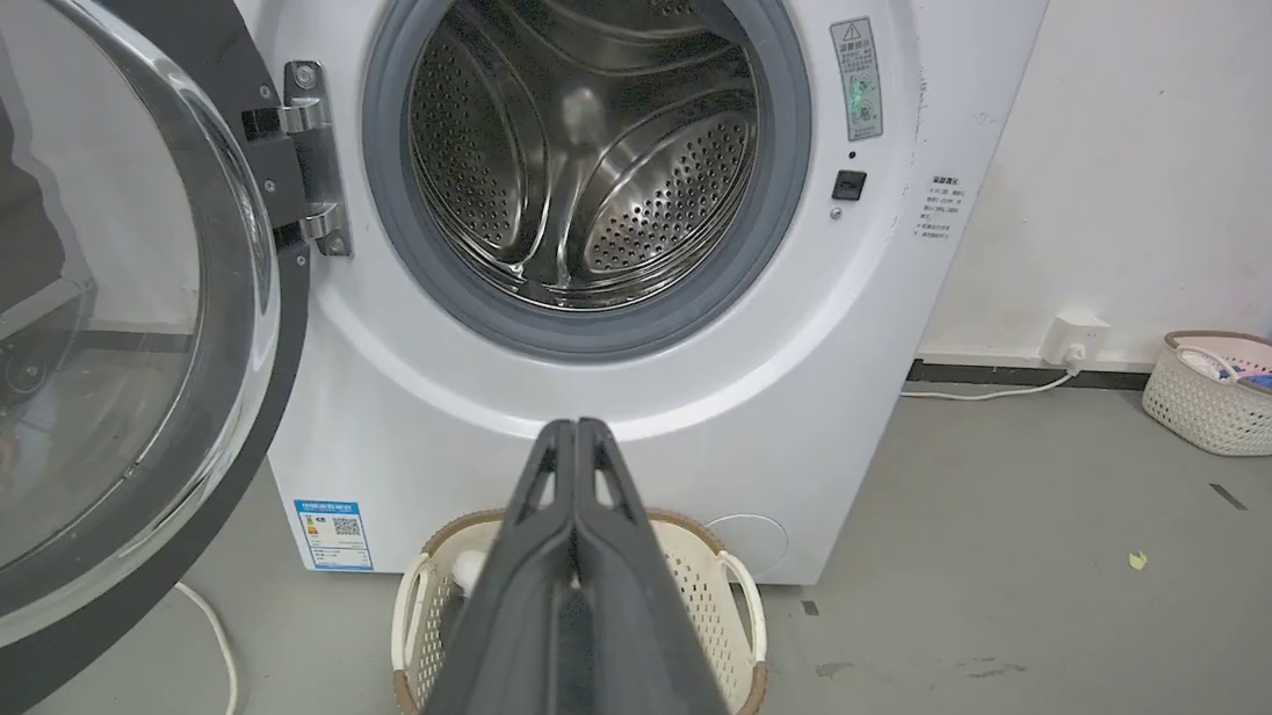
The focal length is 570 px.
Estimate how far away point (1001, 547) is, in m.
0.776
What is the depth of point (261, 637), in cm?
60.9
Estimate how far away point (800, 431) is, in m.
0.539
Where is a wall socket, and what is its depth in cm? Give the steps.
Position in the image: (1082, 329)
Edge pixels: (1062, 365), (1089, 311)
Apparent span = √((1089 - 1062)² + (365 - 311)²) = 60 px
Physical span ≈ 11.5 cm
Depth = focal length · physical span / apparent span = 570 · 11.5 / 60 = 109.2 cm
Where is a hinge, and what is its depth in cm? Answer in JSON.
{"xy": [308, 125], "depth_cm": 39.9}
